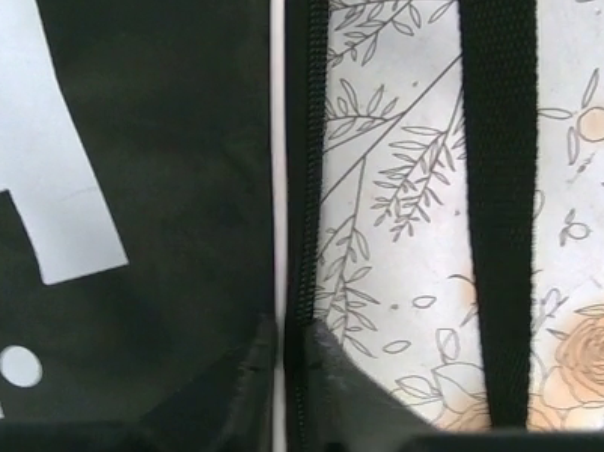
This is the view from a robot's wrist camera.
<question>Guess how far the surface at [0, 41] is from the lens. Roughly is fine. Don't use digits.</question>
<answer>One hundred forty-six millimetres.</answer>
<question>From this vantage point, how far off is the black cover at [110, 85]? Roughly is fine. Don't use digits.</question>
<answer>One hundred forty-eight millimetres.</answer>
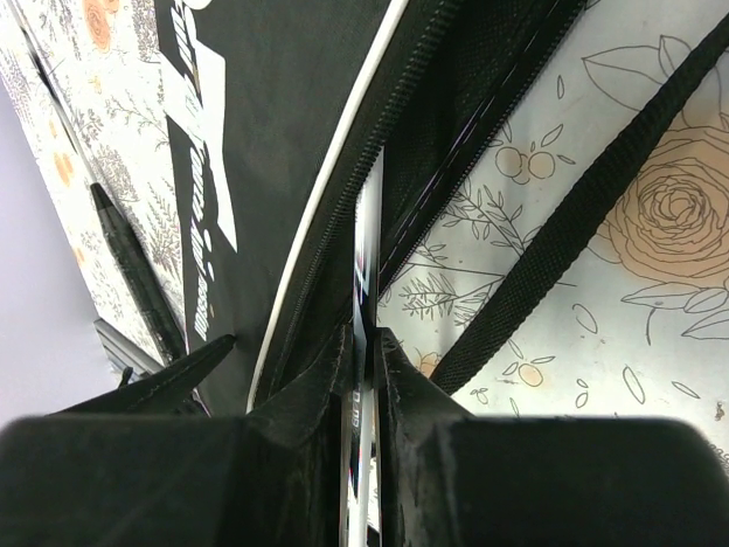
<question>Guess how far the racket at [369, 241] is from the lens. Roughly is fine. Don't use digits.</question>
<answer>One hundred twenty-four millimetres.</answer>
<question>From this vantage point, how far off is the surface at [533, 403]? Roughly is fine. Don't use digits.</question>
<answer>One hundred sixty-nine millimetres.</answer>
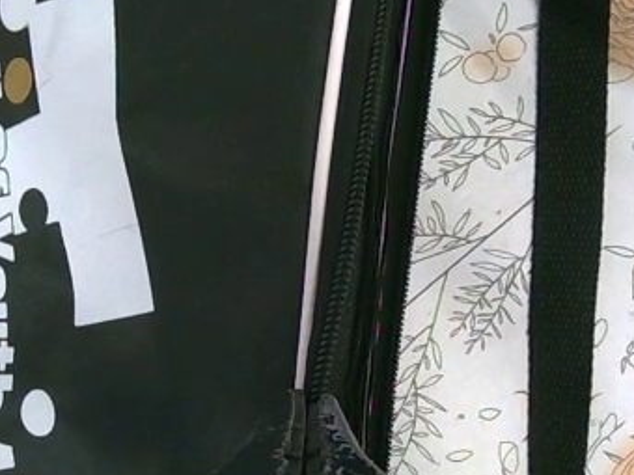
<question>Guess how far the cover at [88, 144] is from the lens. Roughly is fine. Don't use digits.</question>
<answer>One hundred ninety-nine millimetres.</answer>
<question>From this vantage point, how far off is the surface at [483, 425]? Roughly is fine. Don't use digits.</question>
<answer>Two hundred thirteen millimetres.</answer>
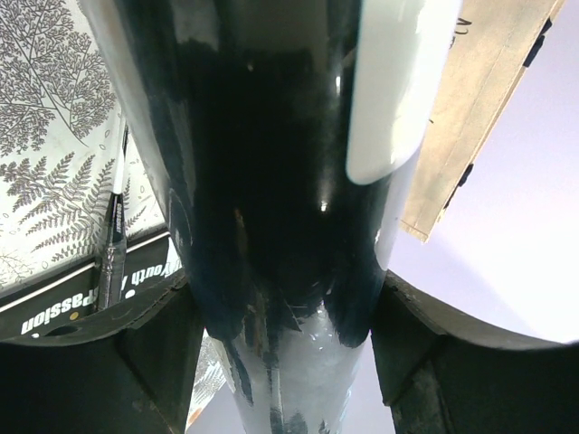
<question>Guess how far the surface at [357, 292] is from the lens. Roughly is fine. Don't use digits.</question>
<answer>Ninety-nine millimetres.</answer>
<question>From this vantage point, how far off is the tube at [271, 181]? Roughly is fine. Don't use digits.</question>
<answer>Sixty-nine millimetres.</answer>
